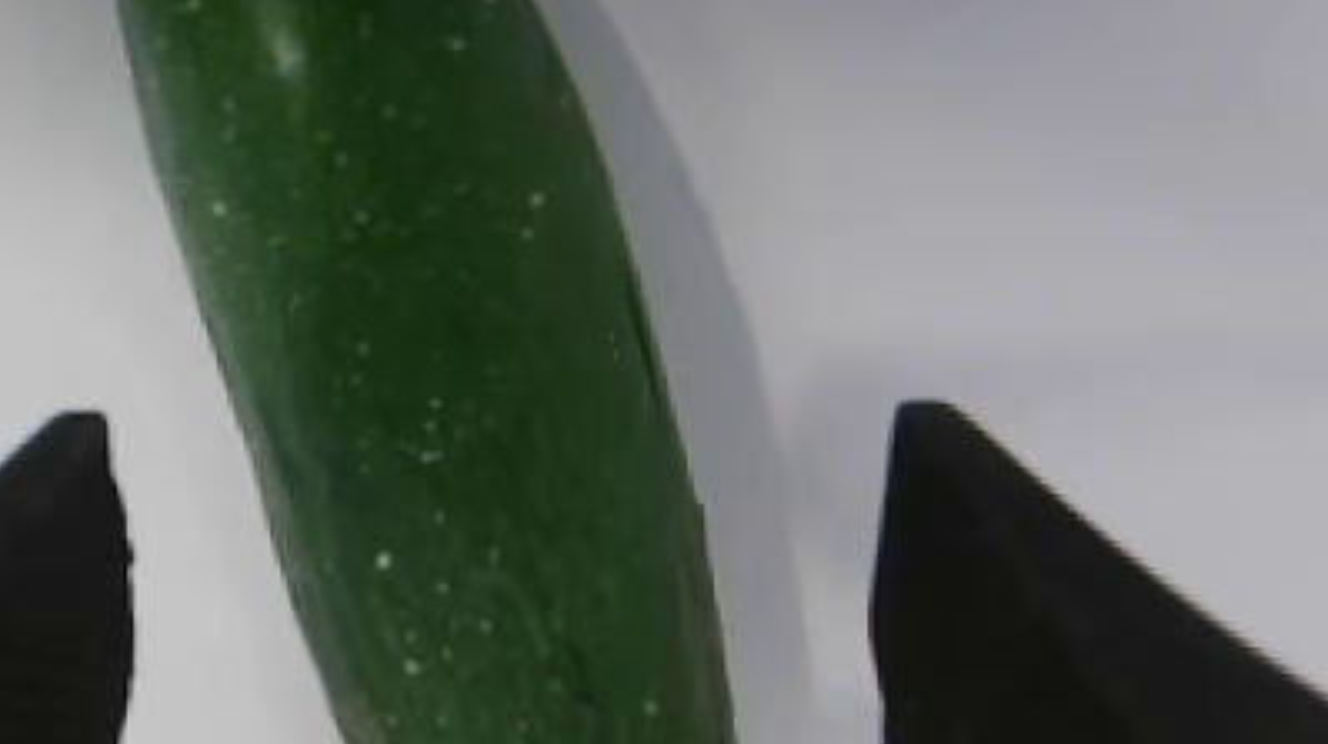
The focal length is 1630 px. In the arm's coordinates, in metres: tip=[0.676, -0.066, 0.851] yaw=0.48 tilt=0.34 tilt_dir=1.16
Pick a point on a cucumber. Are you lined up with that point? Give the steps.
Cucumber: pixel (442, 405)
Spot straight below the gripper: (423, 410)
Offset right in the image ~ 0.001 m
Offset up in the image ~ 0.000 m
Image right, in the arm's axes = (cos(yaw), sin(yaw)) = (cos(0.48), sin(0.48)) = (0.887, 0.462)
Image up, in the arm's axes = (-sin(yaw), cos(yaw)) = (-0.462, 0.887)
Move = offset right * image right + offset up * image up = 0.001 * (0.887, 0.462) + 0.000 * (-0.462, 0.887) = (0.001, 0.000) m
Target = tip + move = (0.676, -0.066) + (0.001, 0.000) = (0.677, -0.066) m
Length of the move = sqrt(0.001**2 + 0.000**2) = 0.001 m
Lined up (within 0.02 m)? 0.001 < 0.02, so yes
